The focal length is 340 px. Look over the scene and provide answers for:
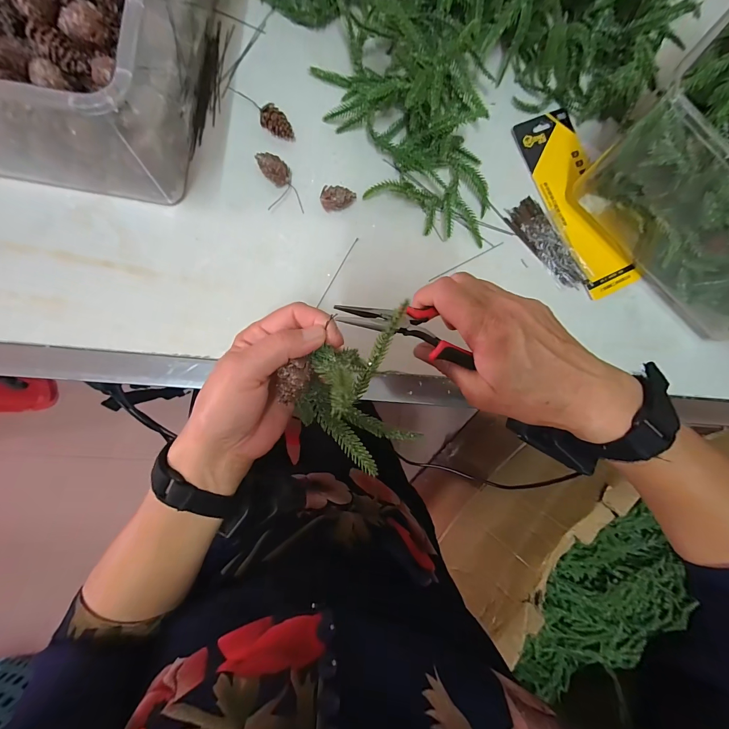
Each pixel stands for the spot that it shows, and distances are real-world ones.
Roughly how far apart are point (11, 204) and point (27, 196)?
0.016m

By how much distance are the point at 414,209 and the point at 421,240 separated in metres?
0.035

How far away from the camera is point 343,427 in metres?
0.246

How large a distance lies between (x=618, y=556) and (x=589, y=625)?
17.8 cm

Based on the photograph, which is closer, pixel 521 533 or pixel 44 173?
pixel 44 173

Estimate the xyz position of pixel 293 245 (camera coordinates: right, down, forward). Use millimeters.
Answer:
(-73, -123, 345)

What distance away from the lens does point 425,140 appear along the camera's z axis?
1.143 ft

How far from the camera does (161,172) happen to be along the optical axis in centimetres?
28.9

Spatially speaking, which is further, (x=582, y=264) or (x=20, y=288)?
(x=582, y=264)

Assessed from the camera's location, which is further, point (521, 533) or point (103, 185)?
point (521, 533)

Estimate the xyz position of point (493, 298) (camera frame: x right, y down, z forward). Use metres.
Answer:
(0.088, -0.045, 0.230)

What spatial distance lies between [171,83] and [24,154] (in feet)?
0.411

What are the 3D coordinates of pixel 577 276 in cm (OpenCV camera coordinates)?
(24.1, -9.9, 38.0)

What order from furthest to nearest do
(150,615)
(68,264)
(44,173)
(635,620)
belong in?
(635,620) > (68,264) > (44,173) > (150,615)

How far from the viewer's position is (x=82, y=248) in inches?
12.40

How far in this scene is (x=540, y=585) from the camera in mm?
633

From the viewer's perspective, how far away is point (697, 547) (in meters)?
0.225

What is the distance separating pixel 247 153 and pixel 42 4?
0.514 feet

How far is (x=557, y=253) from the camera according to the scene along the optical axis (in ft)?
1.232

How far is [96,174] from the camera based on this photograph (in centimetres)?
28.3

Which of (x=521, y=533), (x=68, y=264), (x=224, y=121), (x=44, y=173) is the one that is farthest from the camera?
(x=521, y=533)

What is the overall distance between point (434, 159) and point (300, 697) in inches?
18.26

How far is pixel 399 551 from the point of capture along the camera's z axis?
32.7 centimetres
